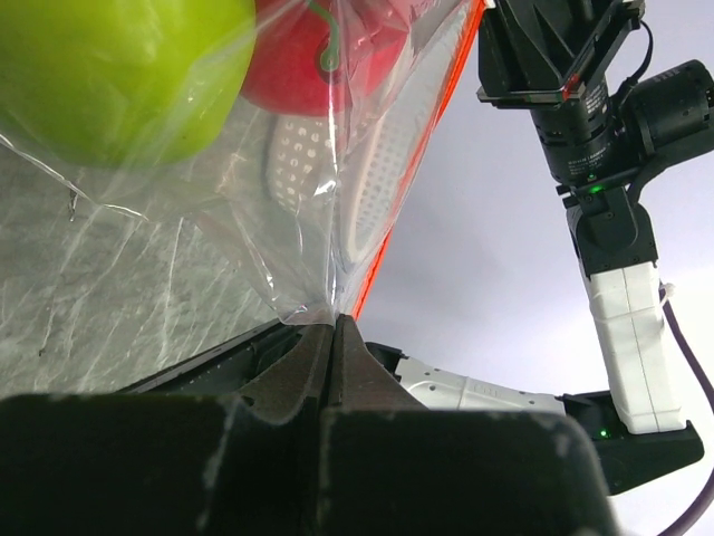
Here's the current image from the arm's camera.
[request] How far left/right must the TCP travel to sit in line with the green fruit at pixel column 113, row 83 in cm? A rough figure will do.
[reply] Left by 6 cm.
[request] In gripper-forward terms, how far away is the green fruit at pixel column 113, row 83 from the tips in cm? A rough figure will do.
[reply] 3 cm.
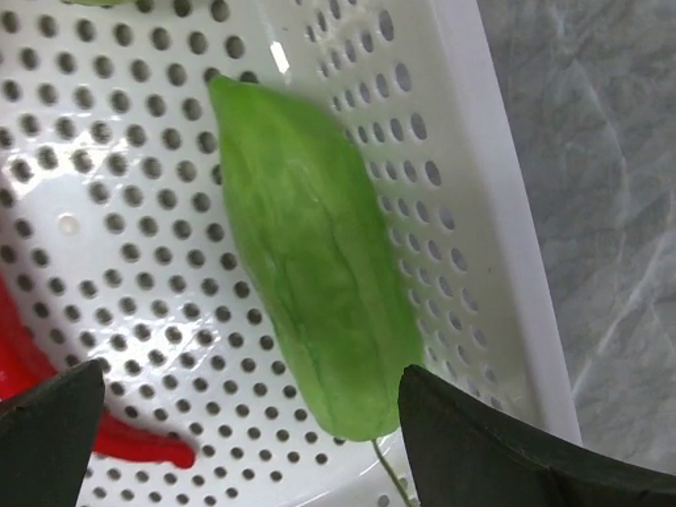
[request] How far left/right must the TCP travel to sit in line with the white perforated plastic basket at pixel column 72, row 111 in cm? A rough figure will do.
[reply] Left by 6 cm.
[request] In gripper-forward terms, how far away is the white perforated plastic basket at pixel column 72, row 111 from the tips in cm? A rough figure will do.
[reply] 8 cm.
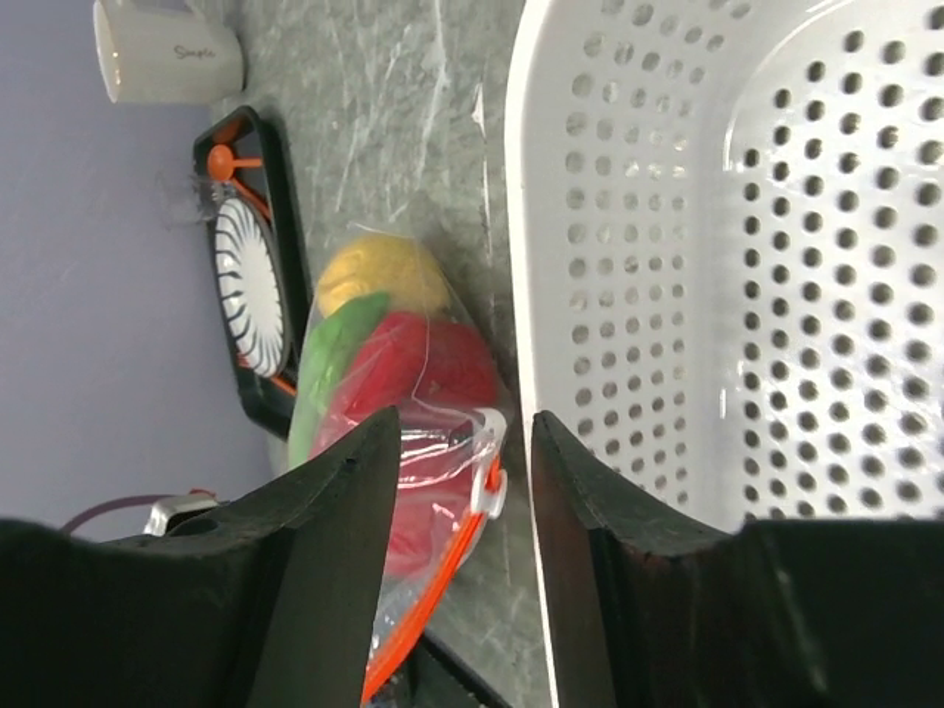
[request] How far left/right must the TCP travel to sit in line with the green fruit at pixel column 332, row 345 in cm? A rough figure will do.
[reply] Left by 8 cm.
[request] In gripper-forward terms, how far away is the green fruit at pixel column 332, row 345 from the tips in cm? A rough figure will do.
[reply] 12 cm.
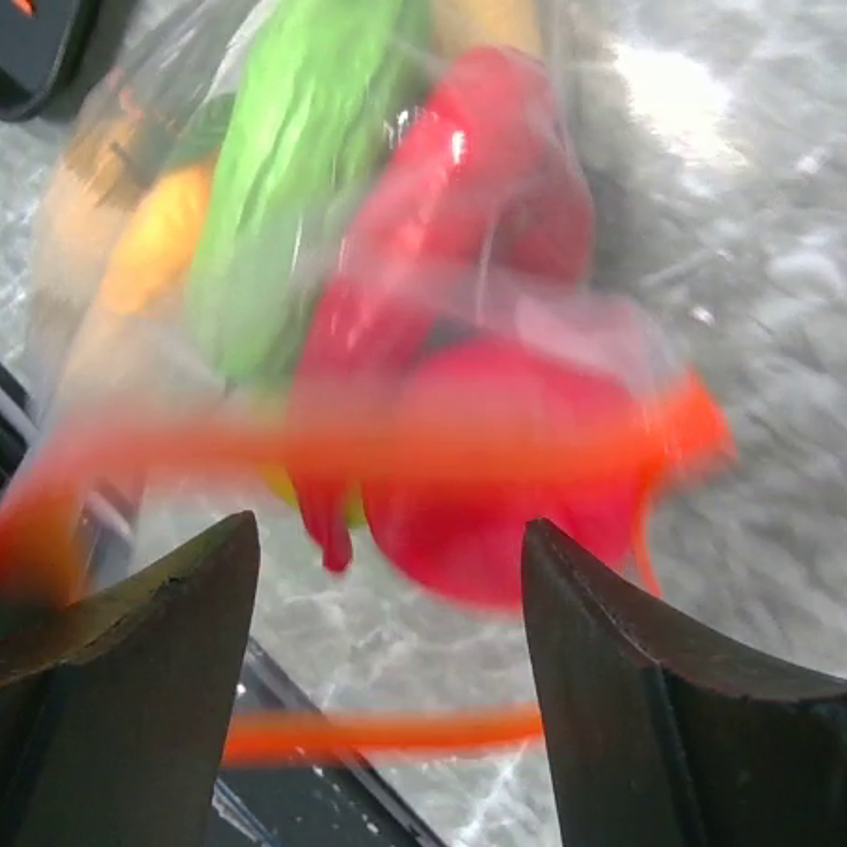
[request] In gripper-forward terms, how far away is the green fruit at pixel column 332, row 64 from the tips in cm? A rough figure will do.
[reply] 10 cm.
